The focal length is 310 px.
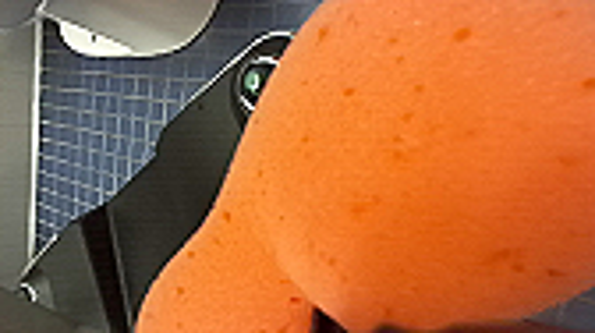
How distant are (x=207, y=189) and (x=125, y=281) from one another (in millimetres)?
239

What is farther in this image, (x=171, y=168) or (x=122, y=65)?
(x=122, y=65)

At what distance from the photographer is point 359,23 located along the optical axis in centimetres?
7.0

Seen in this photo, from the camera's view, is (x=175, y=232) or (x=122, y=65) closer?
(x=175, y=232)

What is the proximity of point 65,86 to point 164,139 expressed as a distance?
2.580ft

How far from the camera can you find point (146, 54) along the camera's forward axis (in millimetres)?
736

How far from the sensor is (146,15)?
23.36 inches

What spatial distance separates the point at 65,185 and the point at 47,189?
0.097 metres

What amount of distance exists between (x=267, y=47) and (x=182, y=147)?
5.43 inches

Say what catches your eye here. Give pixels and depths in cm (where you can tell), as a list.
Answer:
- blue mosaic floor (93, 132): 86.1 cm
- sponge (426, 168)

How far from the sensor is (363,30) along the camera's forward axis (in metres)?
0.070

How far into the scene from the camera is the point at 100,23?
1.865ft

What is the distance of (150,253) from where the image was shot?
0.407 m

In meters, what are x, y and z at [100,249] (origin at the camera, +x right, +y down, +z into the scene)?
(-0.277, 0.119, 0.454)

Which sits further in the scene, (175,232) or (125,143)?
(125,143)

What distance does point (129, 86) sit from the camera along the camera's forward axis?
0.790m

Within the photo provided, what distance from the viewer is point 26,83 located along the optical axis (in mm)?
945

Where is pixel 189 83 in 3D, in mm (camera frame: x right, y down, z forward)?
(-226, -196, 703)
